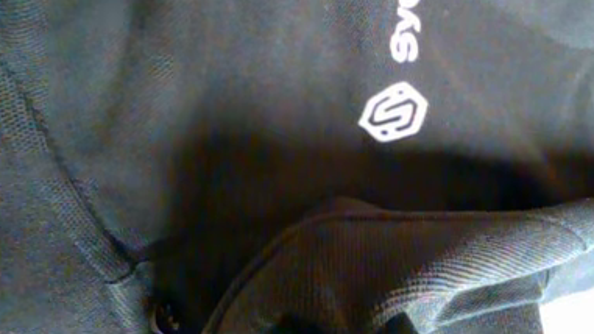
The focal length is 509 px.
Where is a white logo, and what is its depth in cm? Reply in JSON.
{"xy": [395, 116], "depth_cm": 17.2}
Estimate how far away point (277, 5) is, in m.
0.14
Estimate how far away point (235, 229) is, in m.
0.15
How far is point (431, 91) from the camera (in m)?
0.18
